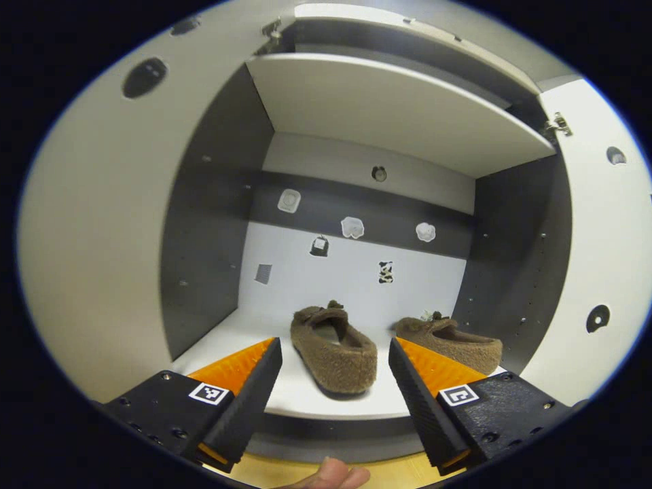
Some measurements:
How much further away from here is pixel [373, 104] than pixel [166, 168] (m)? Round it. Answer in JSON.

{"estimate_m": 0.14}

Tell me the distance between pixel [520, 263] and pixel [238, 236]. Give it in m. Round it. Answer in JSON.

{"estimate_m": 0.50}

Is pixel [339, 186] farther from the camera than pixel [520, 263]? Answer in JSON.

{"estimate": true}

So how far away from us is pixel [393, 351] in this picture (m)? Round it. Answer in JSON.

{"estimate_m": 0.13}

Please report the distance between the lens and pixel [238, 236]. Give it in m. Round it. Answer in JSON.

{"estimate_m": 0.37}

